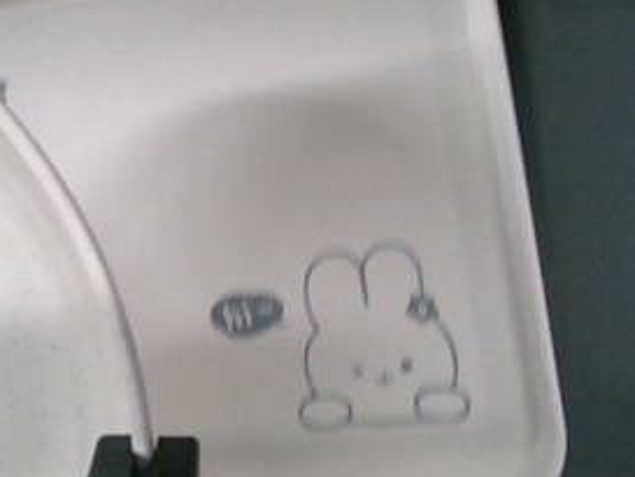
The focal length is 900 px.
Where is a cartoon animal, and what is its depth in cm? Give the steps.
Location: (377, 343)
Edge pixels: (375, 246), (386, 427)
Size in the image = √((386 − 375)² + (427 − 246)²) = 181 px
Real size ≈ 6.3 cm
Depth = focal length × real size / size in the image = 900 × 6.3 / 181 = 31.3 cm
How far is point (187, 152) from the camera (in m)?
0.333
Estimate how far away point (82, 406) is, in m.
0.182
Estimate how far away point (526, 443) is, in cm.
29.6
